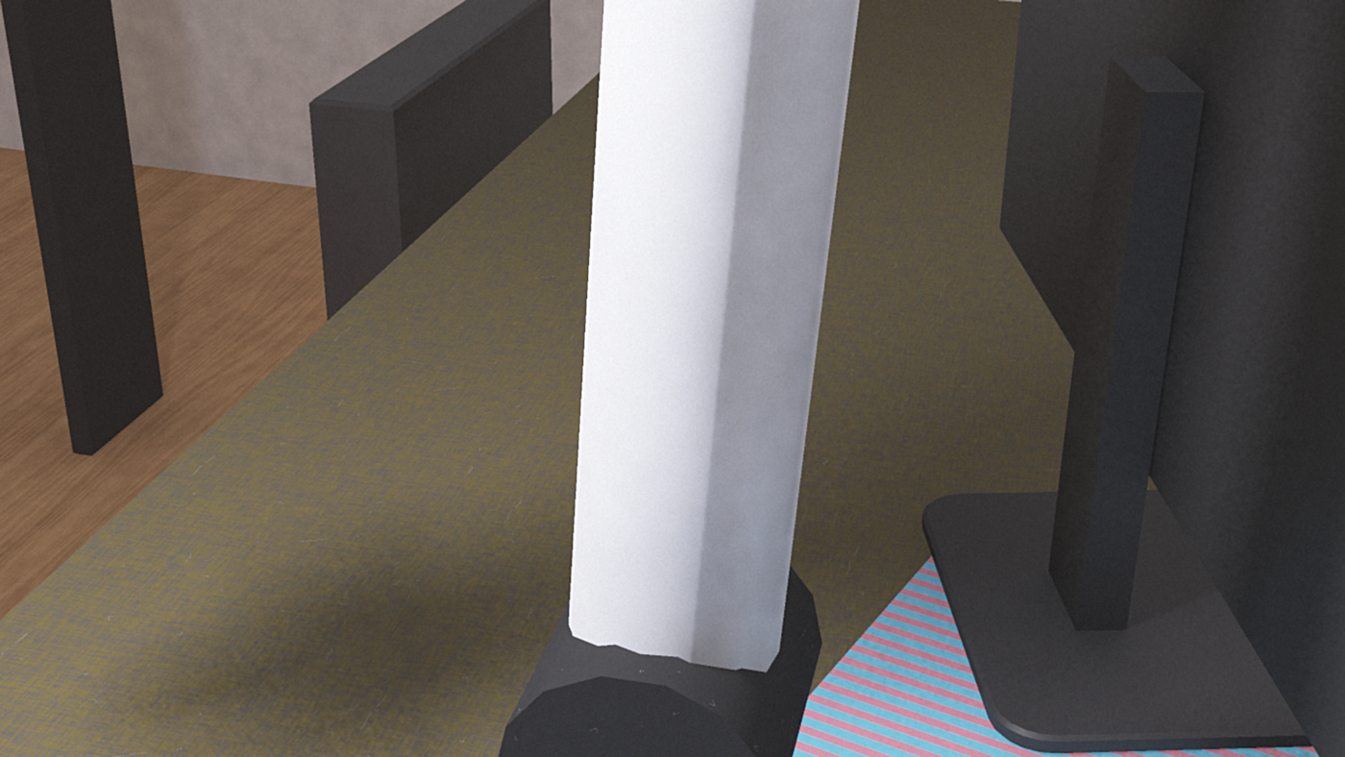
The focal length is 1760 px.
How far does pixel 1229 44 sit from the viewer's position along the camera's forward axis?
71.3 centimetres

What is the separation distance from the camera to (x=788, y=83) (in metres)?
0.467

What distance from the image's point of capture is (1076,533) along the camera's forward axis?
85.1cm

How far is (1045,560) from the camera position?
913 millimetres

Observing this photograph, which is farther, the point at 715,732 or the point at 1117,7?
the point at 1117,7

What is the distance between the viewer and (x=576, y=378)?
3.699ft

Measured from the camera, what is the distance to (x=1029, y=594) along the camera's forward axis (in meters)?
0.884

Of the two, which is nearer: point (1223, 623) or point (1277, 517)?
point (1277, 517)

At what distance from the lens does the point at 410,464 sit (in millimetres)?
1023

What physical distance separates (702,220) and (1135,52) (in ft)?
1.398

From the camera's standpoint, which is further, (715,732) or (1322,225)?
(1322,225)

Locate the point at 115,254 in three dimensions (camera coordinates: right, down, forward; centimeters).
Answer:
(-91.2, -20.4, 288.2)

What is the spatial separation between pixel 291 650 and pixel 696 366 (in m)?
0.423

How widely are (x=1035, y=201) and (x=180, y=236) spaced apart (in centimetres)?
303.9

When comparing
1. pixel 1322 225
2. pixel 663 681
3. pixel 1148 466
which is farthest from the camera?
pixel 1148 466

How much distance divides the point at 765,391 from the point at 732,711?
4.05 inches

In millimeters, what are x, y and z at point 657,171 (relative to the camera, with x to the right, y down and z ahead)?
(-4, -56, 480)

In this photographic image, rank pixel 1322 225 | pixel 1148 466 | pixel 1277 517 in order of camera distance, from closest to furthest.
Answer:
pixel 1322 225 → pixel 1277 517 → pixel 1148 466

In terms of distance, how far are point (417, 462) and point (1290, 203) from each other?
542mm

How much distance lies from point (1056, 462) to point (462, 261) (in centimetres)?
48.6

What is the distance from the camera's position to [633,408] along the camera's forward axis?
51.4 cm

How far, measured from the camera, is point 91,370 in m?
2.855

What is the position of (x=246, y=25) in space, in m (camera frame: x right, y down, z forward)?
(-0.954, -0.791, 3.940)
